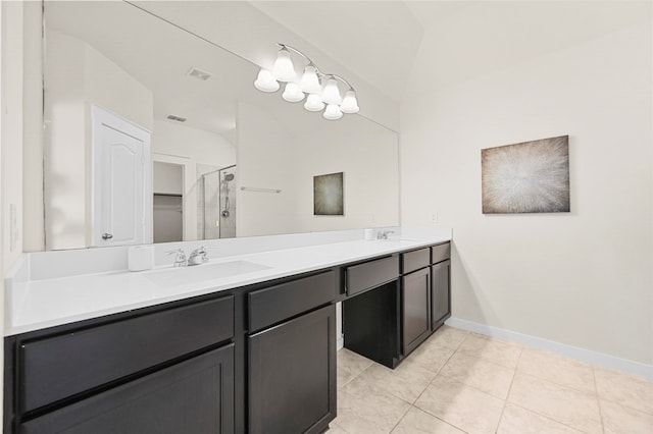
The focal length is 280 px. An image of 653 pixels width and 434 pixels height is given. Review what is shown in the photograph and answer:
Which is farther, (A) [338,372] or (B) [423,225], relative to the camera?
(B) [423,225]

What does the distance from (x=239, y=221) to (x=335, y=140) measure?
1.12 m

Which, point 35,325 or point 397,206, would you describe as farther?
point 397,206

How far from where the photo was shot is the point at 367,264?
159 cm

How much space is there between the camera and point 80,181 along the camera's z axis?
110 centimetres

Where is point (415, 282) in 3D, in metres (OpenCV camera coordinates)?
(0.66, 0.49, 2.07)

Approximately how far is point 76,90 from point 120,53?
0.27 metres

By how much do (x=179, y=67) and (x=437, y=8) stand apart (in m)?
1.87

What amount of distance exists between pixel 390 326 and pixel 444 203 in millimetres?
1342

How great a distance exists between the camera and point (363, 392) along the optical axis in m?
1.69

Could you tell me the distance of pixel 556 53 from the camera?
2.12 m

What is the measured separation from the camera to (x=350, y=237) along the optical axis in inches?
96.0

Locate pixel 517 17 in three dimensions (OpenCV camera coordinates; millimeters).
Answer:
(1377, -1435, 2014)

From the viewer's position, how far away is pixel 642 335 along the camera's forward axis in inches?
72.7

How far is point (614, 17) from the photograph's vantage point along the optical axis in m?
1.84

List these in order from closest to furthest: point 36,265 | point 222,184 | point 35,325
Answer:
point 35,325, point 36,265, point 222,184

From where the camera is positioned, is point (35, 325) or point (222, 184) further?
point (222, 184)

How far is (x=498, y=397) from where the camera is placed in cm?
163

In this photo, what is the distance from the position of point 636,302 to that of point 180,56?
125 inches

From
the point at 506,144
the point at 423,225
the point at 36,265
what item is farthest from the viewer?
the point at 423,225

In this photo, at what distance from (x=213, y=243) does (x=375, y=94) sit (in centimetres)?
209

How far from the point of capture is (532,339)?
2.25 metres

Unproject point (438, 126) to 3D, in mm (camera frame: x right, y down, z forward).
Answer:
(1084, -876, 2715)
